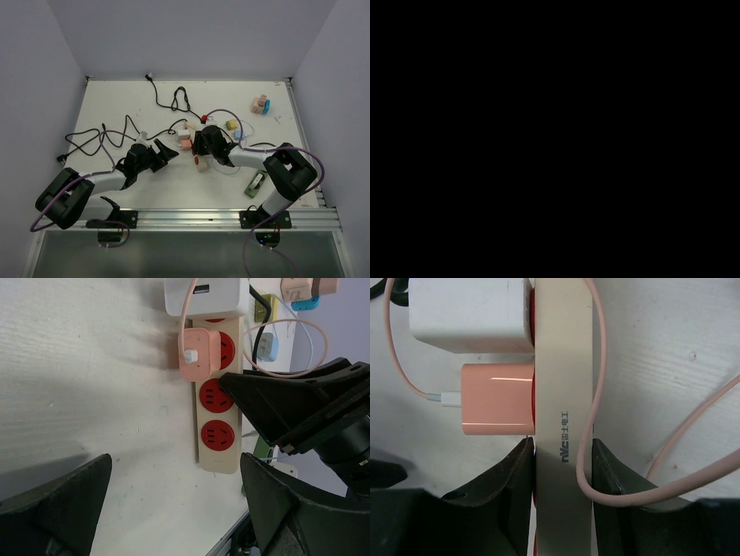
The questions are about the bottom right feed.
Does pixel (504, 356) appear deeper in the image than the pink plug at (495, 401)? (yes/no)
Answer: Yes
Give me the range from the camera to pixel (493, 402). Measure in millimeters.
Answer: 150 mm
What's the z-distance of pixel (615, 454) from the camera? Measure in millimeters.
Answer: 170 mm
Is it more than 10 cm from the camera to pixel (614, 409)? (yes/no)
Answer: Yes
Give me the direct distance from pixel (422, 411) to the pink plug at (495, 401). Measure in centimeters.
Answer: 10.5 cm
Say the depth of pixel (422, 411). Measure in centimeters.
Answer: 22.3 cm
